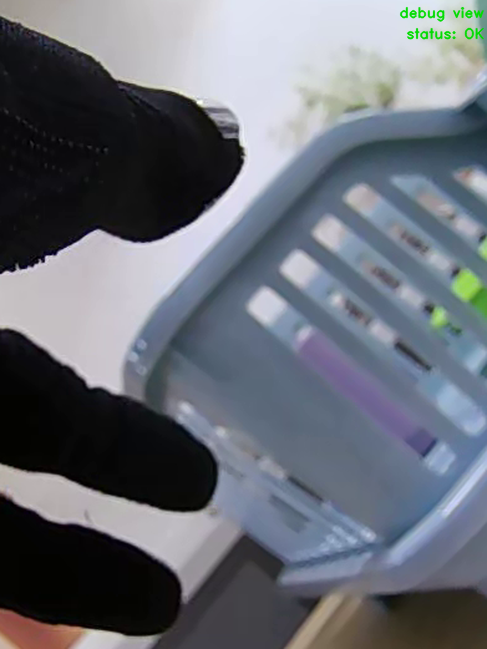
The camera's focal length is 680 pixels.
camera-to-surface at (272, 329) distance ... 26.8 centimetres
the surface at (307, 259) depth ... 28.1 centimetres
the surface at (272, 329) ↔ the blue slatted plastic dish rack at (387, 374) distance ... 4.8 centimetres
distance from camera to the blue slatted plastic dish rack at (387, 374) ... 27.0 centimetres
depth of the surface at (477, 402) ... 27.1 centimetres
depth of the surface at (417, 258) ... 28.2 centimetres
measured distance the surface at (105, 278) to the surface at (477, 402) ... 54.3 centimetres
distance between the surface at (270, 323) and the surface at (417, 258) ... 6.3 centimetres
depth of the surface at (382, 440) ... 26.2 centimetres
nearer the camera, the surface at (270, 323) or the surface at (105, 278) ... The surface at (270, 323)
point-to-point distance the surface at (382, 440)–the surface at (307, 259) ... 7.6 centimetres
